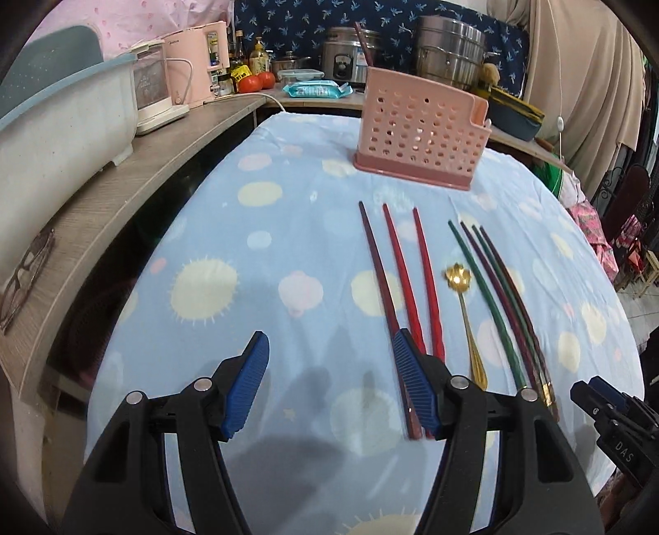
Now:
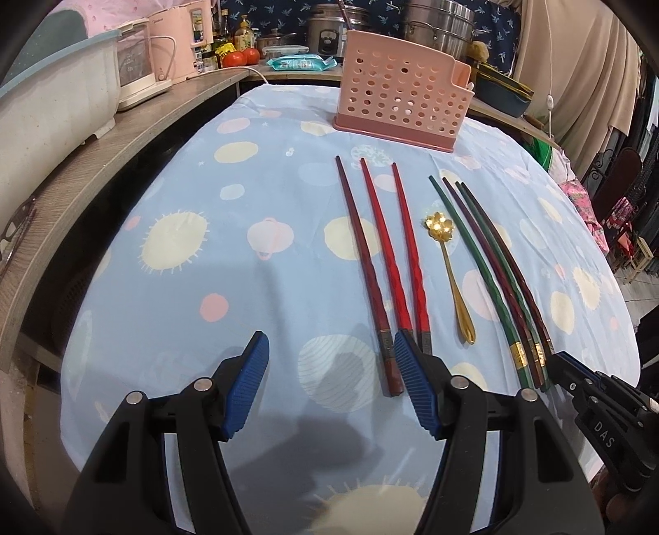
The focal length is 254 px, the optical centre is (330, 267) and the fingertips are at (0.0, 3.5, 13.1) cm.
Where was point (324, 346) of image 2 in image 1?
[353, 400]
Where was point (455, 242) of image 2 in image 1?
[472, 292]
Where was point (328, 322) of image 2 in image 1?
[356, 377]
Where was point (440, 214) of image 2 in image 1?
[459, 265]
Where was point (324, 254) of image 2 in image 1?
[352, 311]
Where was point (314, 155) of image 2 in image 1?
[338, 200]
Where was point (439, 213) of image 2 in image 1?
[458, 264]
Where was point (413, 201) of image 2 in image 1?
[433, 250]
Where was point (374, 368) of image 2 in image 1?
[397, 417]
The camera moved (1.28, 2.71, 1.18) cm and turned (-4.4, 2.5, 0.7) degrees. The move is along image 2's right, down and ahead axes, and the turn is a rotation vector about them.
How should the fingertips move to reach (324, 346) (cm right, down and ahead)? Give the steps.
In image 1: (353, 400)
Lens distortion: too large to triangulate
Depth by eye: about 14.2 cm
Right of the camera: about -0.3 cm
Down from the camera: about 4.6 cm
From the fingertips = (right, down, depth) - fingertips = (-0.3, 4.6, 14.2) - (0.0, 3.5, 13.1) = (-0.3, 1.1, 1.1) cm
Between the fingers? maybe
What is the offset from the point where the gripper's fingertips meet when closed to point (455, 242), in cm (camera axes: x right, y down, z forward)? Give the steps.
In image 1: (472, 292)
Lens distortion: too large to triangulate
Depth by eye: about 20.4 cm
Right of the camera: about 11.1 cm
Down from the camera: about -2.2 cm
From the fingertips = (right, down, depth) - fingertips = (11.1, -2.2, 20.4) - (0.0, 3.5, 13.1) = (11.1, -5.7, 7.3) cm
Between the fingers? no
